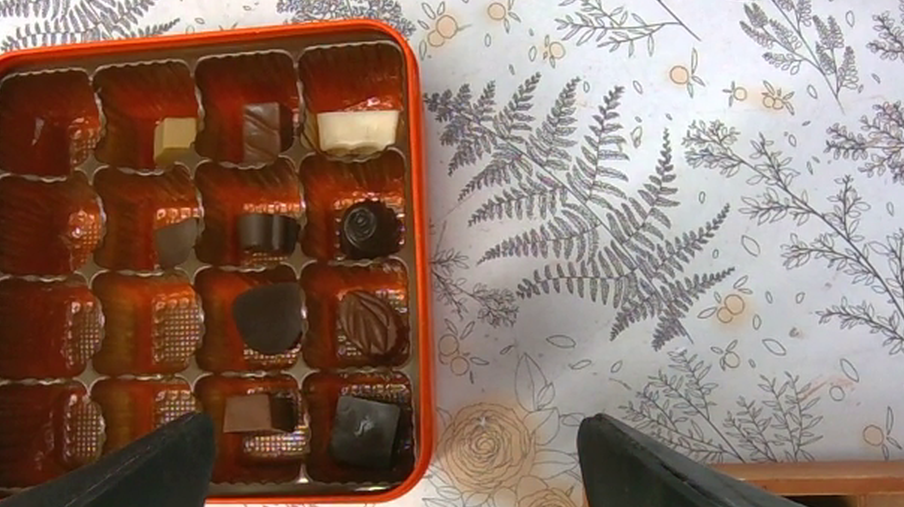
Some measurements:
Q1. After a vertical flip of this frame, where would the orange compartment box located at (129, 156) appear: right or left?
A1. left

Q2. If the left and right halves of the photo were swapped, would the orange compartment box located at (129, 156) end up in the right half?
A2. yes

